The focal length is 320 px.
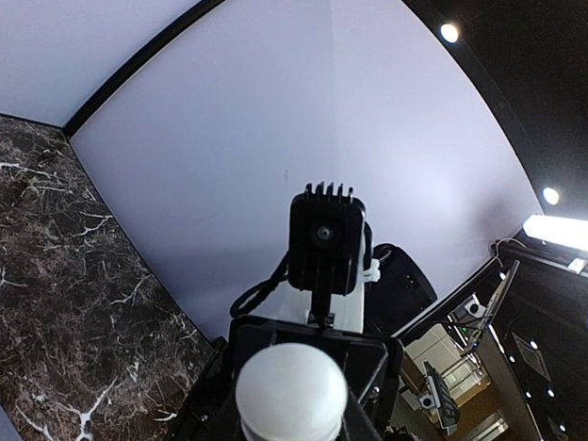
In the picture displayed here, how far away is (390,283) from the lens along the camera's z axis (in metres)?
0.24

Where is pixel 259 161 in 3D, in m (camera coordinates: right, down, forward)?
(-0.082, -0.141, 0.762)

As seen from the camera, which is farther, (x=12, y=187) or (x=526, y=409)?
(x=526, y=409)

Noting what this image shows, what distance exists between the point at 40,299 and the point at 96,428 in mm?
204

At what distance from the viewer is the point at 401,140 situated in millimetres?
743

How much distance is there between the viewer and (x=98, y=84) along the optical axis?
0.71 meters

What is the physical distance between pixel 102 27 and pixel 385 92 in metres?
0.69

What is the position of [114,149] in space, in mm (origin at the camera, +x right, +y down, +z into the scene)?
(-488, -195, 775)

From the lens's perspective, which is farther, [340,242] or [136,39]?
[136,39]

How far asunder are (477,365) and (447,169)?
17.560ft

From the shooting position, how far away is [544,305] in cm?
320.6

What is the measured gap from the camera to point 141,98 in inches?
30.02

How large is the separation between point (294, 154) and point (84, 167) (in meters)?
0.60

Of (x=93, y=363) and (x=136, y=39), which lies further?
(x=136, y=39)

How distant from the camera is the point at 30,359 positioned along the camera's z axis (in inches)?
11.37

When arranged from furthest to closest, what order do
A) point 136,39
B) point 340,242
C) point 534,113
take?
point 534,113 → point 136,39 → point 340,242

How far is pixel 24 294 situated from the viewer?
341 millimetres

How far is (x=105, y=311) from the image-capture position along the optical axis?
1.590ft

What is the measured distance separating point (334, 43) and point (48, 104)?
2.447 ft

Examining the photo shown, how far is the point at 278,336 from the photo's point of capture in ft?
0.53

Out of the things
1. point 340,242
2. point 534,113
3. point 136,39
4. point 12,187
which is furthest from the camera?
point 534,113

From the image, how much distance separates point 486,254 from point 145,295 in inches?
33.07

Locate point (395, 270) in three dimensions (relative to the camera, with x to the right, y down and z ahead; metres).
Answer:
(0.078, 0.039, 0.240)
